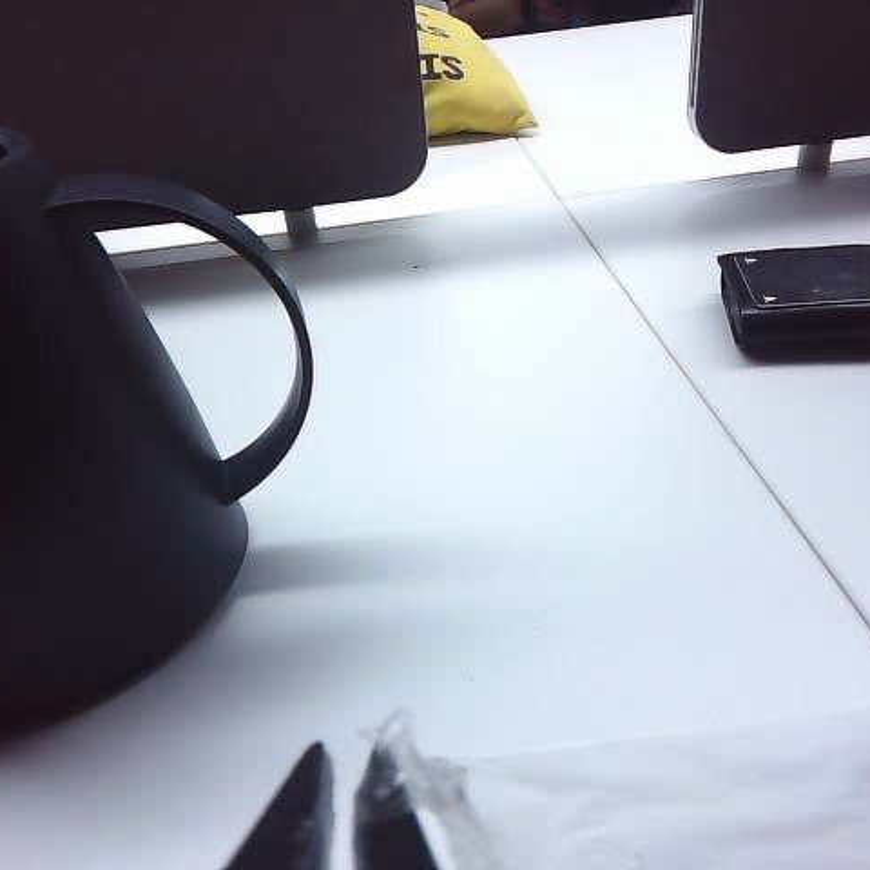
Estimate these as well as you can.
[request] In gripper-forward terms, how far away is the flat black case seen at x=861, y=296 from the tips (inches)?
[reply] approximately 13.1 inches
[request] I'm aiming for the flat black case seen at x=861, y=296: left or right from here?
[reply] right
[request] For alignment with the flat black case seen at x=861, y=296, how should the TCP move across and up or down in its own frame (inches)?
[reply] right 8.7 inches; down 3.0 inches
